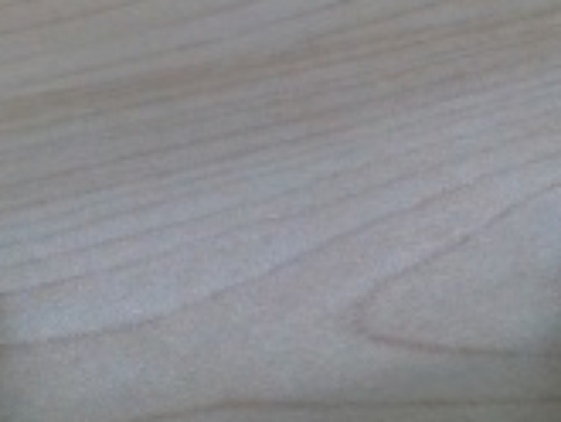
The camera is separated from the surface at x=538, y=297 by 4.1 inches.
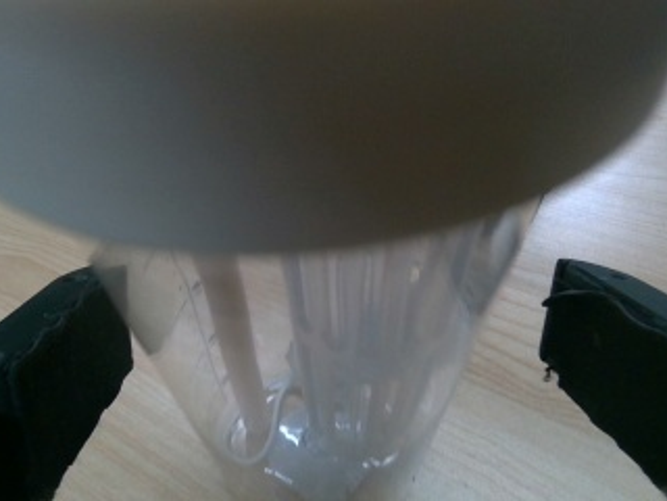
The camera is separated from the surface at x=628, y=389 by 2.9 inches.
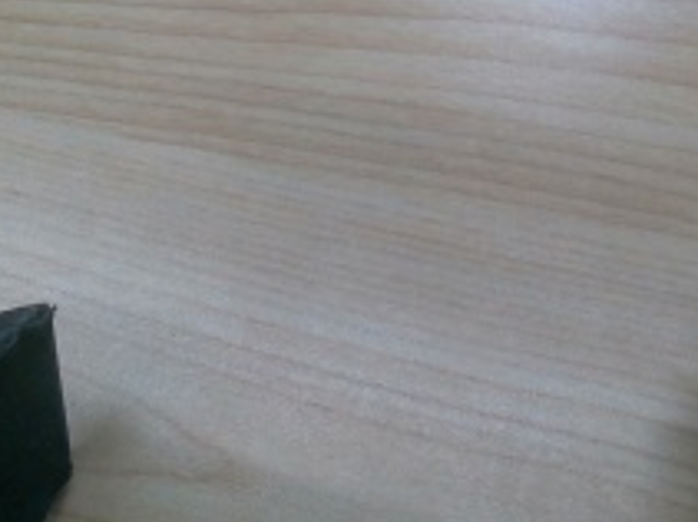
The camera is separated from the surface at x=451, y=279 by 4.4 inches.
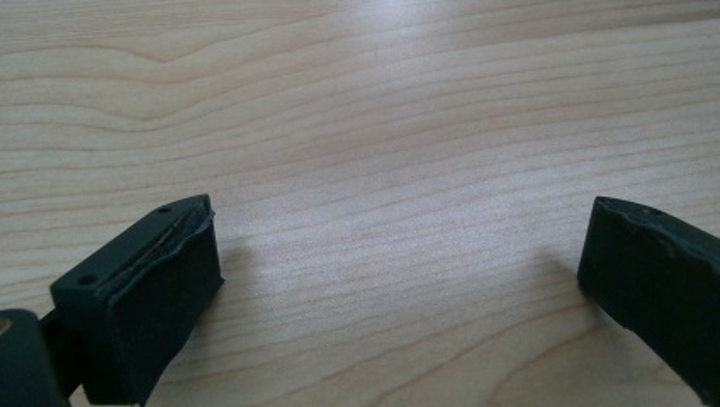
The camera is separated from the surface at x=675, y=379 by 3.4 inches.
